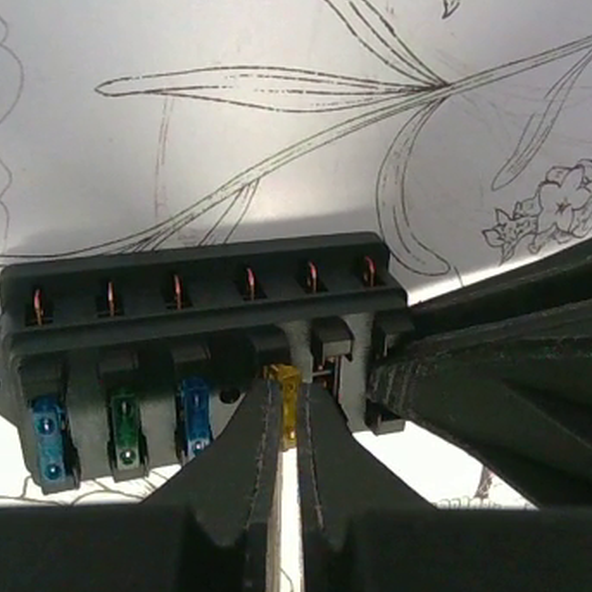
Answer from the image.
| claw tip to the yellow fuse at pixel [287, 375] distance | 0.6 centimeters |
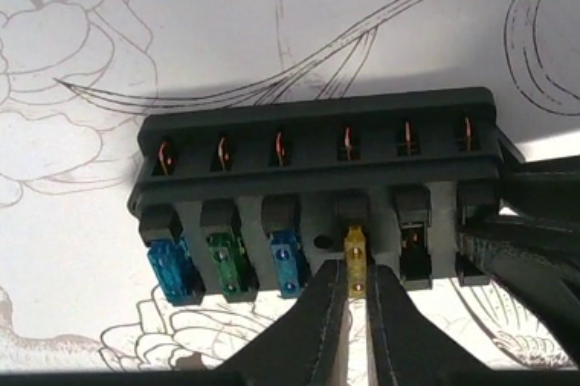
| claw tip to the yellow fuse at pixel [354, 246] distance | 1.0 centimeters |
